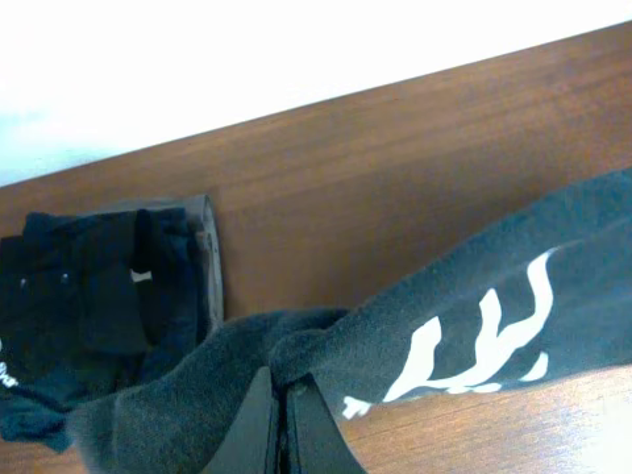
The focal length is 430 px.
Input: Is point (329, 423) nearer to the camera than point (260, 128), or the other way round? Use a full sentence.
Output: In the depth comparison of point (260, 128) and point (329, 423), the closer one is point (329, 423).
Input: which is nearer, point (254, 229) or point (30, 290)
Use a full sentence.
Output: Of point (254, 229) and point (30, 290), nearest the camera position is point (30, 290).
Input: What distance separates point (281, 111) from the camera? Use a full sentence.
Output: The scene depth at point (281, 111) is 0.68m.
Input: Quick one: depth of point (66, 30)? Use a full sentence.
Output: Point (66, 30) appears at a camera distance of 0.45m.
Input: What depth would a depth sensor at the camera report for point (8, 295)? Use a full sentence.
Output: Along the camera's viewing axis, point (8, 295) is 0.44m out.
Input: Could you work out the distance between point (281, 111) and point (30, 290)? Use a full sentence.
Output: The distance separating point (281, 111) and point (30, 290) is roughly 0.43m.
